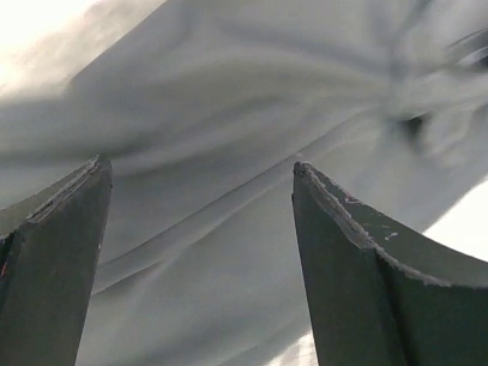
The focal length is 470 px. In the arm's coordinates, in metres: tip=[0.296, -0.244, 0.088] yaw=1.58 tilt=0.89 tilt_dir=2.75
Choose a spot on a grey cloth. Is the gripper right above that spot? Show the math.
Grey cloth: pixel (305, 51)
Where the gripper would land: (135, 139)
Error right in the picture ≈ 0.092 m
Error up in the picture ≈ 0.044 m
Picture right, in the arm's axes = (cos(yaw), sin(yaw)) = (cos(1.58), sin(1.58)) = (-0.009, 1.000)
Picture up, in the arm's axes = (-sin(yaw), cos(yaw)) = (-1.000, -0.009)
Move = error right * picture right + error up * picture up = 0.092 * (-0.009, 1.000) + 0.044 * (-1.000, -0.009) = (-0.045, 0.092) m
New position = tip + move = (0.296, -0.244) + (-0.045, 0.092) = (0.251, -0.152) m
Distance to move = sqrt((-0.045)^2 + 0.092^2) = 0.102 m
Lined up (within 0.02 m)? 0.102 >= 0.02, so no
